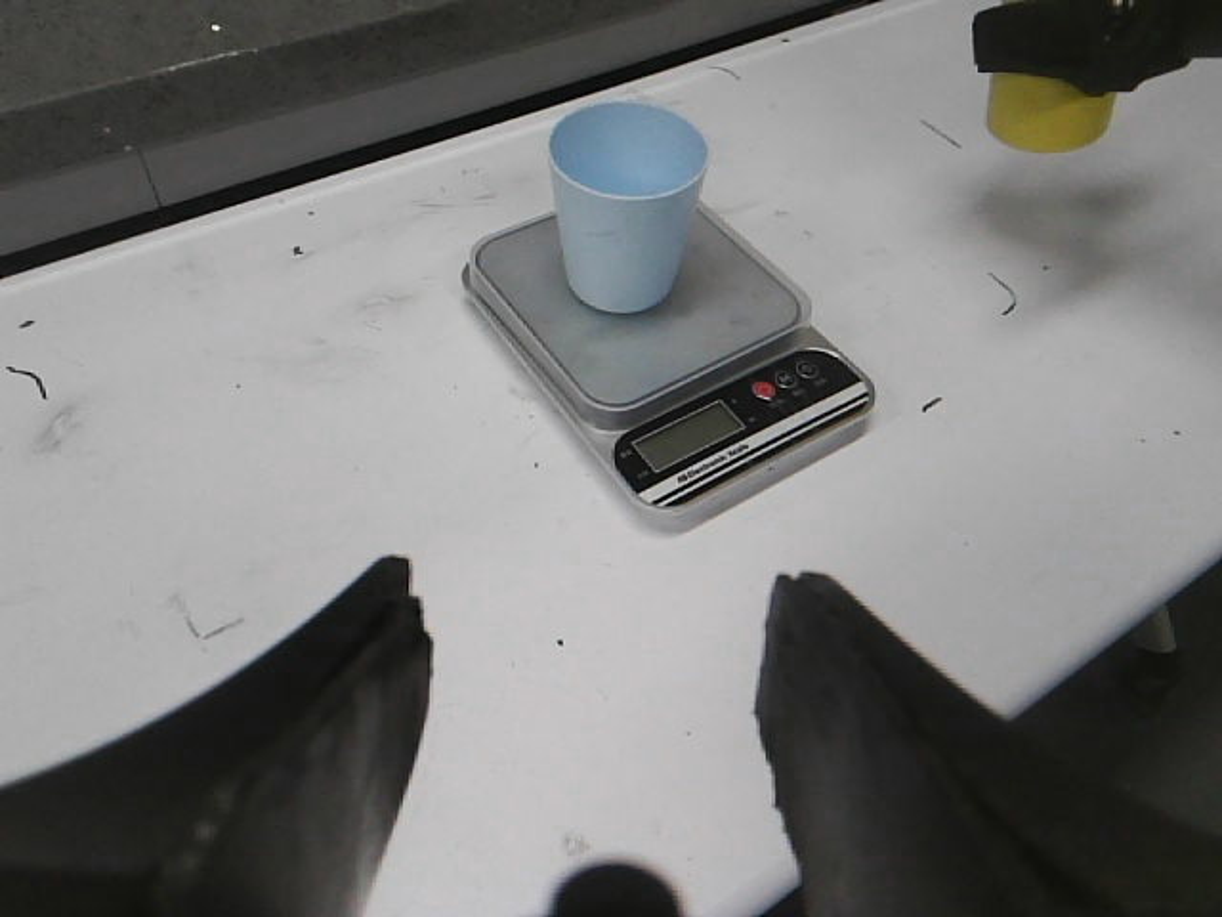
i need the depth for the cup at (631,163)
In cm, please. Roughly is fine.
47 centimeters
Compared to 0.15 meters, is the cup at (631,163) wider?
No
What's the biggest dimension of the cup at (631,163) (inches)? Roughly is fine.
4 inches
